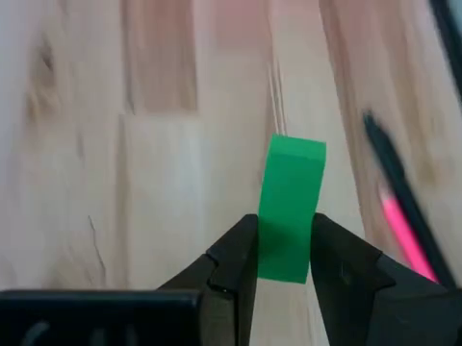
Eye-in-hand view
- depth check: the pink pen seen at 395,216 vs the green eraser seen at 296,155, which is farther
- the pink pen
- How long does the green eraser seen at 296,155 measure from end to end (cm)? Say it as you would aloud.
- four centimetres
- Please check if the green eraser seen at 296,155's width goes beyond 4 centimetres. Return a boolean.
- false
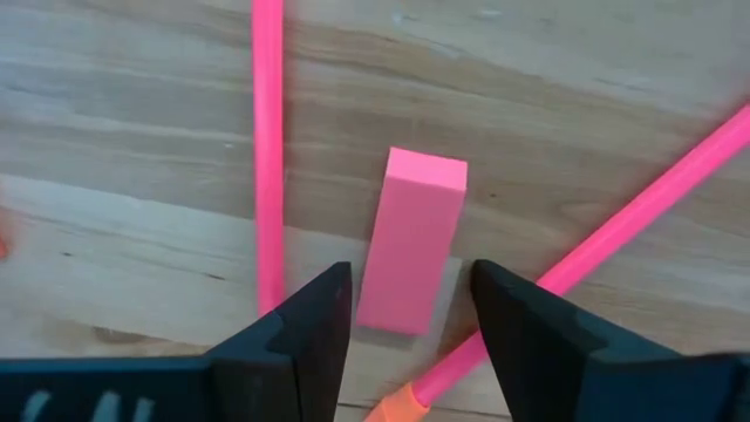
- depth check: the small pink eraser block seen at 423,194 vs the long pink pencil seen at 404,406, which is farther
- the long pink pencil
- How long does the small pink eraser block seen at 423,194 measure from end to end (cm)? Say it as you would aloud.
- five centimetres
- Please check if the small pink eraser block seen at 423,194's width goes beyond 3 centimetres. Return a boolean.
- false
